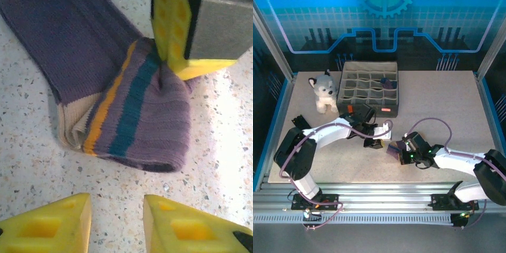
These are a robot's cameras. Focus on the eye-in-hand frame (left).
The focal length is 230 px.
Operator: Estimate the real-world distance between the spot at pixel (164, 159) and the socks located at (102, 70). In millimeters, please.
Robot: ~91 mm
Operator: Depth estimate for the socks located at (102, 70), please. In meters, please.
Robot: 0.172 m.
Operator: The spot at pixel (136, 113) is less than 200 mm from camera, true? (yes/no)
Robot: yes
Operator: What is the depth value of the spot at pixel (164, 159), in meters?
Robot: I'd say 0.112 m.
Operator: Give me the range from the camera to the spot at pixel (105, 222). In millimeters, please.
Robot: Estimated at 159 mm.
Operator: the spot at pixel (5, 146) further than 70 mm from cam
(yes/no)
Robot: yes
